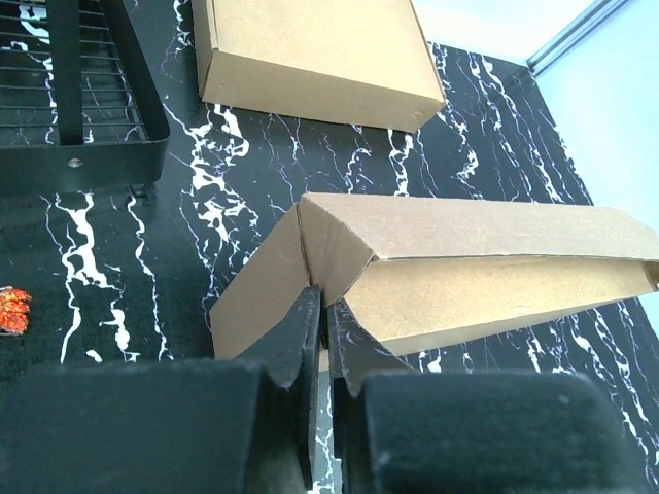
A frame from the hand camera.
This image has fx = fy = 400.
pixel column 350, row 160/pixel column 633, row 268 farther from lens ... Pixel column 350, row 160
distant one of pixel column 255, row 147, pixel column 575, row 96 ... Pixel column 575, row 96
shallower of pixel column 138, row 327 and pixel column 492, row 156 ... Pixel column 138, row 327
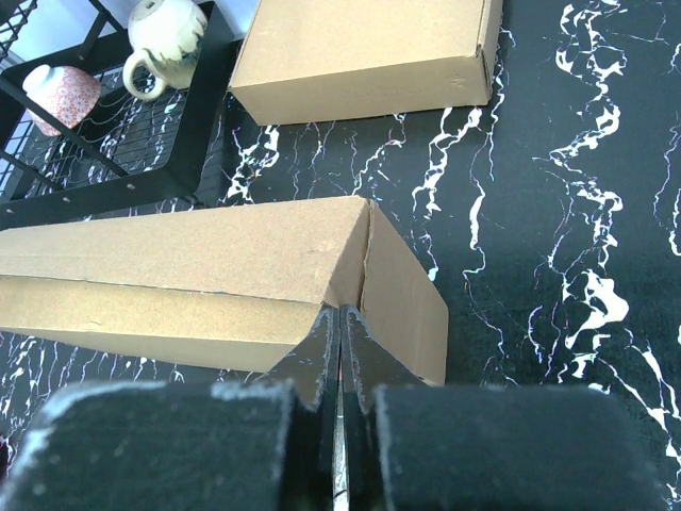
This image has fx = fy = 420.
pixel column 236, row 274/pixel column 531, row 124 farther from lens ... Pixel column 531, row 124
distant one of pixel column 57, row 359, pixel column 313, row 257 ... Pixel column 57, row 359
shallower of pixel column 280, row 270 and pixel column 55, row 196 ... Pixel column 280, row 270
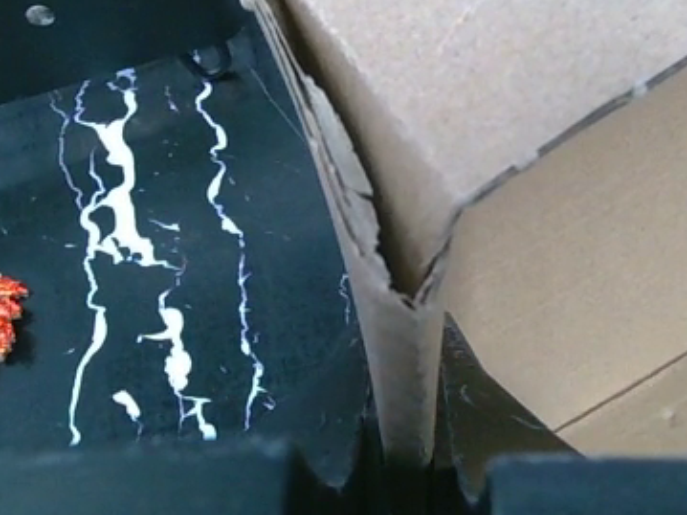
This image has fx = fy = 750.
pixel column 429, row 81/pixel column 299, row 156 farther from lens ... Pixel column 299, row 156
distant one of pixel column 88, row 368, pixel column 425, row 186 ... Pixel column 88, row 368
shallower of pixel column 188, row 219 and pixel column 418, row 144 ... Pixel column 418, row 144
